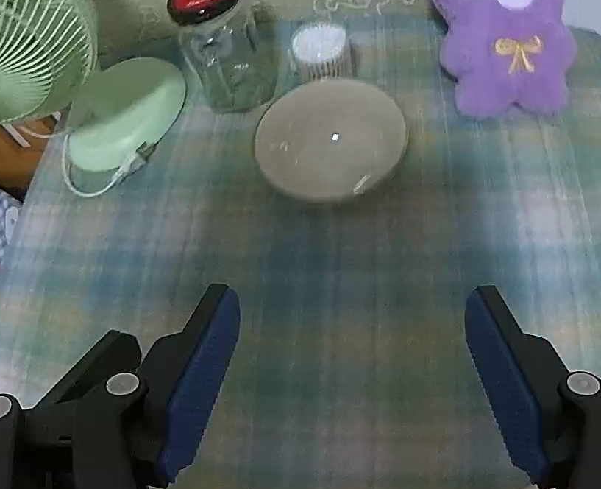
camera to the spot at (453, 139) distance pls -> About 405 mm.
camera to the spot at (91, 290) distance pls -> About 421 mm.
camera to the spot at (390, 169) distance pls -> About 328 mm.
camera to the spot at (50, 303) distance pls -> About 426 mm.
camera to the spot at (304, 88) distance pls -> About 380 mm.
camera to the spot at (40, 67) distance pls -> About 307 mm.
